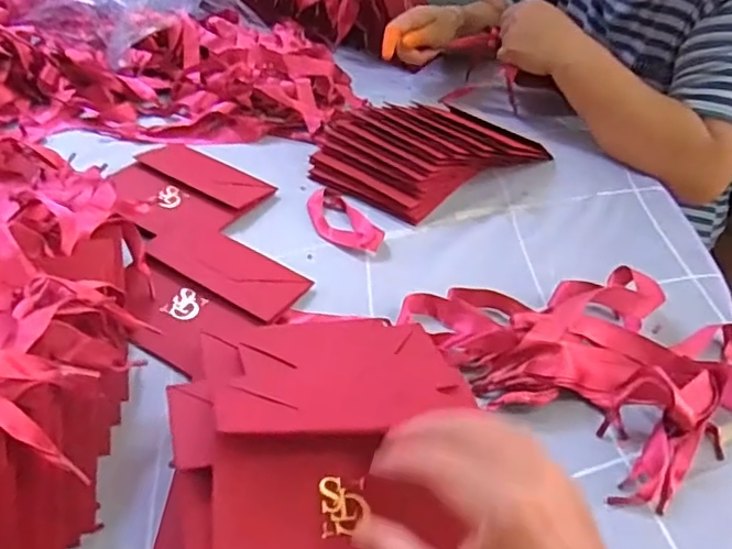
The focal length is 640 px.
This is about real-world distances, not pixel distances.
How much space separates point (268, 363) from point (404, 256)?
230mm

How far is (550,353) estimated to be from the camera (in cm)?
49.1

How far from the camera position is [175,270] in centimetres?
54.3

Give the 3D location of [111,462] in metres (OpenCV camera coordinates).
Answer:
(-0.165, 0.122, 0.405)

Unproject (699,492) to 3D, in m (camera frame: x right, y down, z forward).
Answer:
(0.225, 0.148, 0.444)

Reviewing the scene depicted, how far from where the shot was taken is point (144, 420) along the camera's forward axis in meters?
0.433

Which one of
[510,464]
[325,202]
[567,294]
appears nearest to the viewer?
[510,464]

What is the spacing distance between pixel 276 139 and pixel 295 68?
0.388ft

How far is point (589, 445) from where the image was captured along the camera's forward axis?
46.7 cm

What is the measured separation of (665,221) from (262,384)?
532 mm

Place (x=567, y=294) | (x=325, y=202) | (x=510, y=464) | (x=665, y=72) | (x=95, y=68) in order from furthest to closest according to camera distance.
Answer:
(x=665, y=72) > (x=95, y=68) > (x=325, y=202) > (x=567, y=294) > (x=510, y=464)

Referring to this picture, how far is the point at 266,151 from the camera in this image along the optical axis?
758 mm

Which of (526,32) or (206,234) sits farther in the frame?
(526,32)

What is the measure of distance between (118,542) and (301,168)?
461mm

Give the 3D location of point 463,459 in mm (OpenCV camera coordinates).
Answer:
(44, 83, 289)

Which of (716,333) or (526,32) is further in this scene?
(526,32)

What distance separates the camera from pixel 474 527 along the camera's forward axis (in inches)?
10.66

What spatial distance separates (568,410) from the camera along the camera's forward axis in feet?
1.602

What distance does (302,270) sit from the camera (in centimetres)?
58.1

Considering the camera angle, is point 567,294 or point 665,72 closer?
point 567,294

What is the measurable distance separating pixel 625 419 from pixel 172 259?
391 millimetres

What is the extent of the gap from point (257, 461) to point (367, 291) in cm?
24.5

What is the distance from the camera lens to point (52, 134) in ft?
2.412
